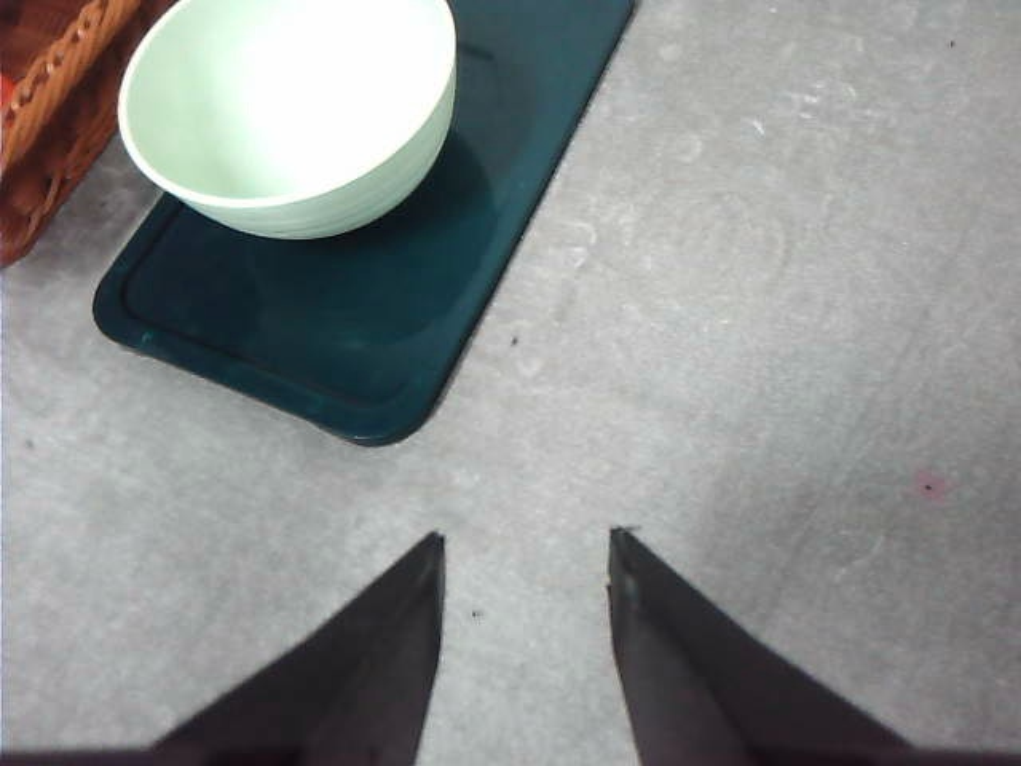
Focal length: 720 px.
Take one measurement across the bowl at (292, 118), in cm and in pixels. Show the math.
True size: about 12.6 cm
Opposite edges: (120, 119), (450, 119)
Apparent size = 450 - 120 = 330 px
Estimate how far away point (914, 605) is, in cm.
23.9
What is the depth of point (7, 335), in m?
0.322
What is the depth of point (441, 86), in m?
0.266
